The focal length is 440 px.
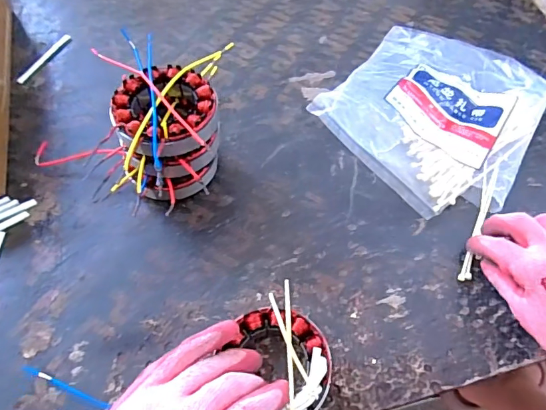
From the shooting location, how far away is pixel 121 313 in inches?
14.86

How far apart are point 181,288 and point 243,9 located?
0.394 m

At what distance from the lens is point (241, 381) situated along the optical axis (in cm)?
28.9

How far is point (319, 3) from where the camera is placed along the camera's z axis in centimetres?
59.0

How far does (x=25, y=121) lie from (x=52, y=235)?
149 millimetres

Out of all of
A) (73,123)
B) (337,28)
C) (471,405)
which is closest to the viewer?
(73,123)

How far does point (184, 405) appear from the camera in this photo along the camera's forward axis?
261mm

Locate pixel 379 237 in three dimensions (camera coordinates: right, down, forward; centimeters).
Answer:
(10.1, 3.1, 40.8)

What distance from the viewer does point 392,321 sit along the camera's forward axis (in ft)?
1.196

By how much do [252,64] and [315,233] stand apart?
238mm

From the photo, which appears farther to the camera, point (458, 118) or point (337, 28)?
point (337, 28)

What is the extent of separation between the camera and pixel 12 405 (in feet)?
1.122

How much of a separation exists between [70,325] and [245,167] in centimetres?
21.2

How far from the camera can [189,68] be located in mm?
392

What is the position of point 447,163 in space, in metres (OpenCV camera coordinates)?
(0.178, -0.042, 0.434)

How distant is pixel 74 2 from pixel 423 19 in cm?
46.9

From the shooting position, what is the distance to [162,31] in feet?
1.840

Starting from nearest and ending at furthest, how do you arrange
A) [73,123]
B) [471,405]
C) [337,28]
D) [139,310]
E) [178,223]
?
[139,310], [178,223], [73,123], [337,28], [471,405]

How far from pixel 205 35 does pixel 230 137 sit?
17.5cm

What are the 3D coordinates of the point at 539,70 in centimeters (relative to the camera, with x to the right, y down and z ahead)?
(32.4, -16.4, 51.2)

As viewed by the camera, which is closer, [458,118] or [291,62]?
[458,118]

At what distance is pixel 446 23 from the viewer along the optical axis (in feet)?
1.846

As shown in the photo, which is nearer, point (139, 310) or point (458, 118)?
point (139, 310)
